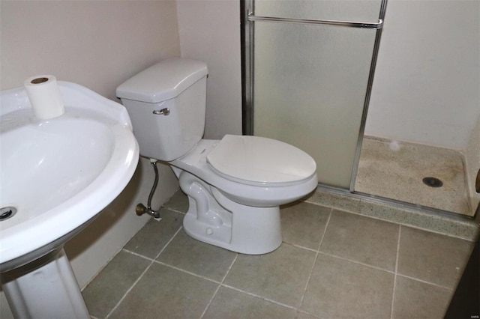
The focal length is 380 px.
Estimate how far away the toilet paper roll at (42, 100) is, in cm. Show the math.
Endpoints: (38, 76), (50, 119)
Real size ≈ 12.1 cm
Size in pixels = √((50 − 38)² + (119 − 76)²) = 45 px
Distance from the camera = focal length × real size / size in pixels = 380 × 12.1 / 45 = 102.2 cm
